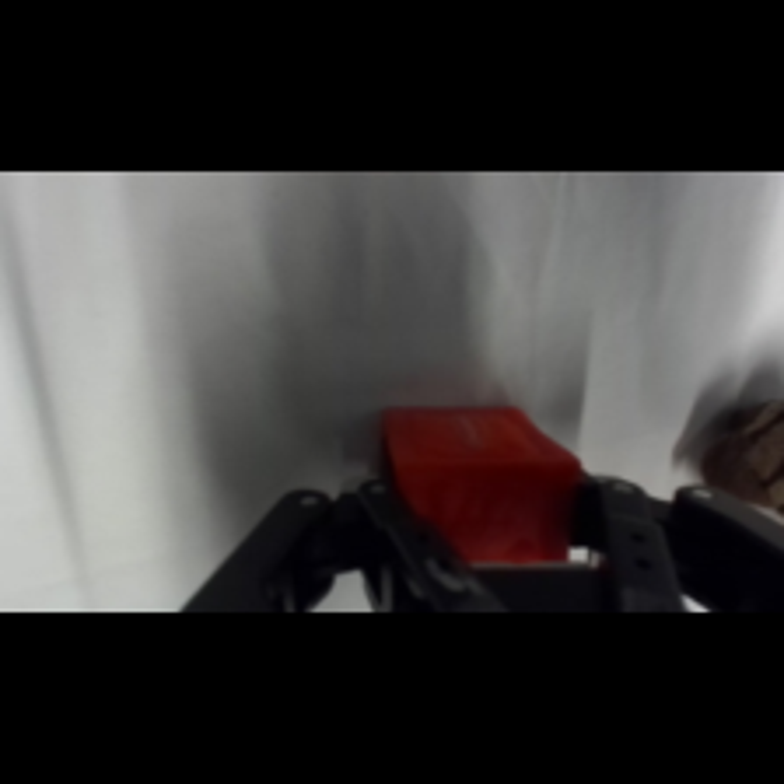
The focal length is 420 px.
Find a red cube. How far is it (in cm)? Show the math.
Location: (477, 481)
Edge pixels: (397, 484), (575, 484)
Apparent size = 575 - 397 = 178 px
Physical size ~ 5.1 cm
Distance = focal length * physical size / apparent size = 420 * 5.1 / 178 = 12.0 cm
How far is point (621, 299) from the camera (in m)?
0.162
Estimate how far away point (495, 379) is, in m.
0.165
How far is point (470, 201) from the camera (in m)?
0.148
